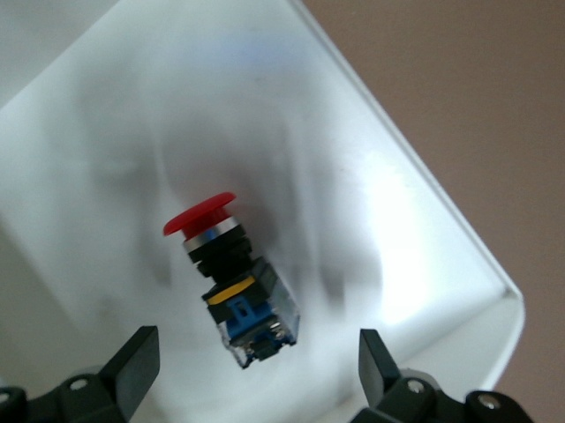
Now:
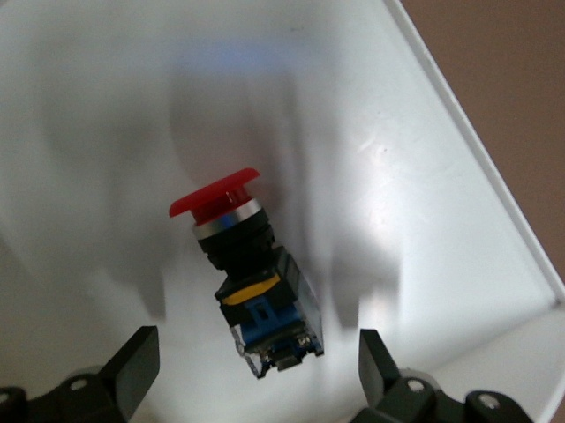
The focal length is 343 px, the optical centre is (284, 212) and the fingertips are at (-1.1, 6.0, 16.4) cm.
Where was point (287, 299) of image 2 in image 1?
[261, 297]
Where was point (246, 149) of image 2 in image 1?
[228, 177]
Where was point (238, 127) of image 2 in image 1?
[220, 160]
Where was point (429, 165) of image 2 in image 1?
[381, 178]
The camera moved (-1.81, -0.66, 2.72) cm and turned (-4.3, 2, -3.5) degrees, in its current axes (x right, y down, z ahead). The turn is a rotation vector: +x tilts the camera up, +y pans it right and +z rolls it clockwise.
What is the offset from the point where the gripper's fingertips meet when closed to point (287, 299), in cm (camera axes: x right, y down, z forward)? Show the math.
In image 1: (261, 297)
Lens distortion: small
Without the rotation = (261, 297) rotated by (4.3, -2, 3.5) degrees = (245, 268)
Parallax in x = 245 - 287 = -42 px
Pixels from centre = 245 - 284 = -39 px
Depth = (focal length * move right - pixels from centre * move ahead) / parallax = (343 * (-1.81) - (-39) * 2.72) / (-42) = (-620.83 - (-106.08)) / (-42) = -514.75 / (-42) = 12.3 cm
Right of the camera = (x - centre x) * depth / focal length = (287 - 284) * 12.3 / 343 = 0.1 cm
Down from the camera = (y - centre y) * depth / focal length = (299 - 212) * 12.3 / 343 = 3.1 cm
From the fingertips = (right, down, depth) - fingertips = (0.1, 3.1, 12.3) - (-1.1, 6.0, 16.4) = (1.2, -2.9, -4.1) cm
Between the fingers? no
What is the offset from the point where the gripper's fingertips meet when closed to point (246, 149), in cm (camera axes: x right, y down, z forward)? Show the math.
In image 1: (228, 177)
Lens distortion: small
Without the rotation = (228, 177) rotated by (4.3, -2, 3.5) degrees = (218, 147)
Parallax in x = 218 - 246 = -28 px
Pixels from centre = 218 - 284 = -66 px
Depth = (focal length * move right - pixels from centre * move ahead) / parallax = (343 * (-1.81) - (-66) * 2.72) / (-28) = (-620.83 - (-179.52)) / (-28) = -441.31 / (-28) = 15.8 cm
Right of the camera = (x - centre x) * depth / focal length = (246 - 284) * 15.8 / 343 = -1.8 cm
Down from the camera = (y - centre y) * depth / focal length = (149 - 212) * 15.8 / 343 = -2.9 cm
From the fingertips = (right, down, depth) - fingertips = (-1.8, -2.9, 15.8) - (-1.1, 6.0, 16.4) = (-0.7, -8.9, -0.6) cm
Between the fingers? no
